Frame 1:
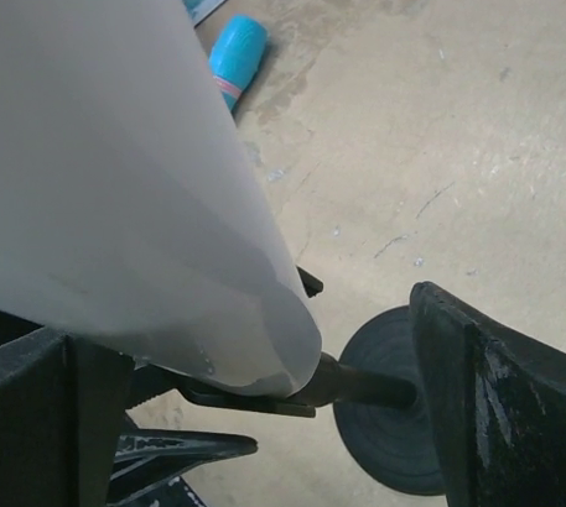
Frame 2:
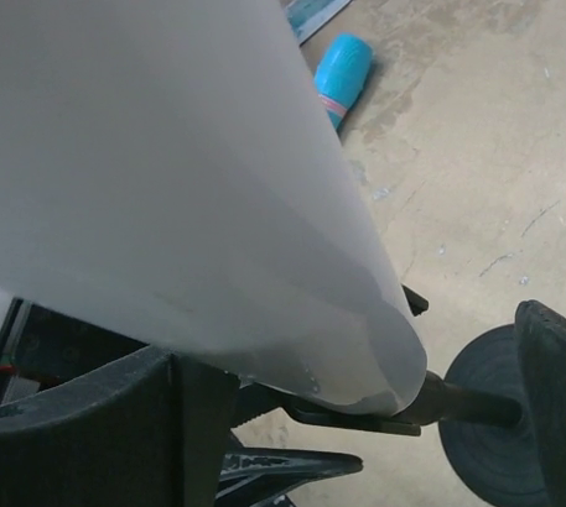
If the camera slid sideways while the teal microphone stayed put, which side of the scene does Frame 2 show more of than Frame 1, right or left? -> left
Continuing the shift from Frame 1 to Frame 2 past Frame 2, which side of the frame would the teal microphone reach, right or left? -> right
